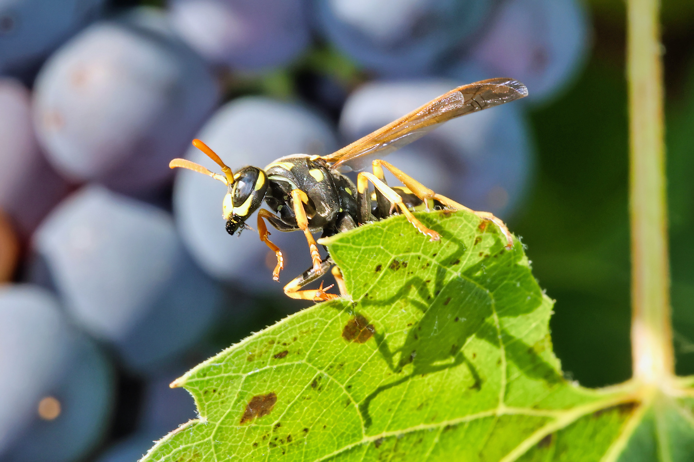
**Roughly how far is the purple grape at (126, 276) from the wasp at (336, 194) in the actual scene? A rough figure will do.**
about 23 mm

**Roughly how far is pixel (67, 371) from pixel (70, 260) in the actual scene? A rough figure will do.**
about 8 mm

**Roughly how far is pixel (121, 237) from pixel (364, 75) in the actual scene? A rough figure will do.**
about 22 mm

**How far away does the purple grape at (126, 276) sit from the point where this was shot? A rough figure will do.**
about 69 mm

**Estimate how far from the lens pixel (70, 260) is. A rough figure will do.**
about 69 mm

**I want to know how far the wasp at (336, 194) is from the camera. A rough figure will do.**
about 53 mm

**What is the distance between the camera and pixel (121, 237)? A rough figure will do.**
about 70 mm

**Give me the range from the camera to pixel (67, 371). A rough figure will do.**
about 66 mm

